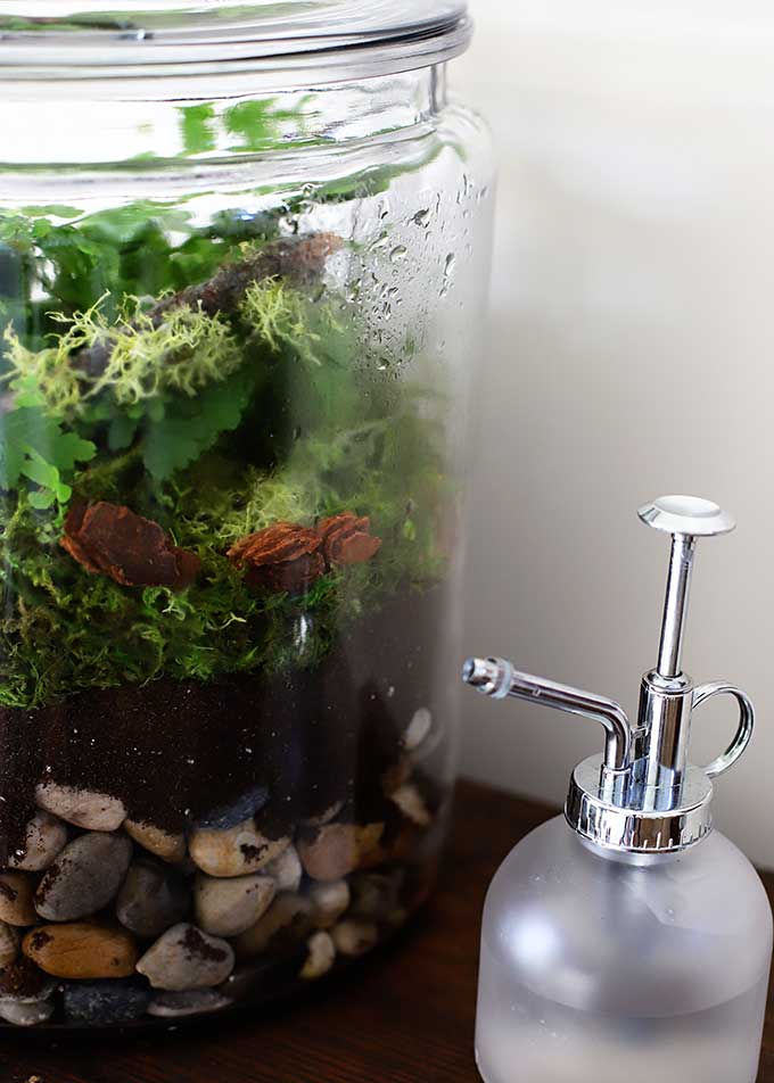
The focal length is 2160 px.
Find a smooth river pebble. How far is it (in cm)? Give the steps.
Position in the image: (187, 959)
Edges: (137, 965), (232, 956)
Apparent size = sqrt((232 - 137)^2 + (965 - 956)^2) = 95 px
Real size: about 2.6 cm
Distance from the camera = focal length * real size / apparent size = 2160 * 2.6 / 95 = 59.1 cm
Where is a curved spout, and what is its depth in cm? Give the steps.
Position in the image: (554, 697)
Edges: (467, 661), (631, 737)
Apparent size = sqrt((631 - 467)^2 + (737 - 661)^2) = 181 px
Real size: about 4.6 cm
Distance from the camera = focal length * real size / apparent size = 2160 * 4.6 / 181 = 54.9 cm
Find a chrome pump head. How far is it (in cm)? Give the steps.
Position in the image: (660, 735)
Edges: (623, 848), (674, 496)
Apparent size = sqrt((674 - 623)^2 + (848 - 496)^2) = 356 px
Real size: about 9.3 cm
Distance from the camera = focal length * real size / apparent size = 2160 * 9.3 / 356 = 56.4 cm
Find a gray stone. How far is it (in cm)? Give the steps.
Position in the image: (235, 850)
Edges: (190, 852), (289, 844)
Apparent size = sqrt((289 - 190)^2 + (852 - 844)^2) = 99 px
Real size: about 2.7 cm
Distance from the camera = focal length * real size / apparent size = 2160 * 2.7 / 99 = 58.9 cm
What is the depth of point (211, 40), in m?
0.538
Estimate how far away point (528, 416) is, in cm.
70.9
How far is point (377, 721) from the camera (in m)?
0.624
